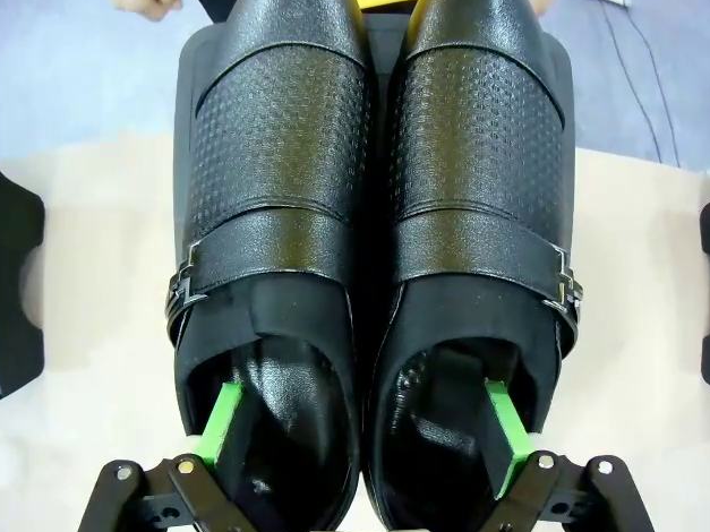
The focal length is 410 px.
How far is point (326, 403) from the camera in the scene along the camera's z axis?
99 millimetres

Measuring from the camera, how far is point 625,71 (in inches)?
42.57

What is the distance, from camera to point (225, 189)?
10.1 centimetres

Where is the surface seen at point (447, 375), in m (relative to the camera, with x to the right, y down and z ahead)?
(0.023, 0.027, 0.098)

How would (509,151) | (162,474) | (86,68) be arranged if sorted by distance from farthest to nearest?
(86,68) > (509,151) > (162,474)

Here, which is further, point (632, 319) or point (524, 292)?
point (632, 319)

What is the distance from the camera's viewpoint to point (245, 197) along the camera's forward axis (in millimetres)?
99

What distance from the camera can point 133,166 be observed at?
0.307 meters

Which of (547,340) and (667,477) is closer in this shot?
(547,340)

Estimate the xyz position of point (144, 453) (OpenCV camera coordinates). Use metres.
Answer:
(-0.176, 0.155, 0.286)

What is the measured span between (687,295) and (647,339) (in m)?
0.061

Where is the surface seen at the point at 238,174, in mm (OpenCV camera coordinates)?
(-30, -23, 101)

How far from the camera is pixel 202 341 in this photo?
9.4 cm

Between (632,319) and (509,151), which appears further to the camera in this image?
(632,319)

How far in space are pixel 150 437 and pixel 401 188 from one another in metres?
0.301

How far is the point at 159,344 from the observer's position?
11.54 inches

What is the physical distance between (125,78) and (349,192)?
158.0 centimetres

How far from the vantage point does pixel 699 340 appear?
270mm

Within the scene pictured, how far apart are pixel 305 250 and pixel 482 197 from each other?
0.148 feet

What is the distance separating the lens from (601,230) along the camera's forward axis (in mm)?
282

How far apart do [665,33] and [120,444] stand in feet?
6.339

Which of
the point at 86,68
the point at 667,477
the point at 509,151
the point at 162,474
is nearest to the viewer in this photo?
the point at 162,474

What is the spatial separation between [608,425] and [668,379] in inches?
2.80
